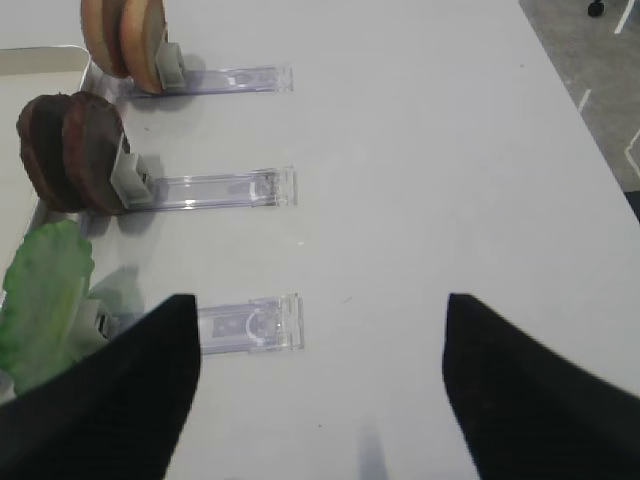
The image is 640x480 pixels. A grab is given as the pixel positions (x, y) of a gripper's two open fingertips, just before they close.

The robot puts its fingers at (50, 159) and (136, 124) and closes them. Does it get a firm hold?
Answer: Yes

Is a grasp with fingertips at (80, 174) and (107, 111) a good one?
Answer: No

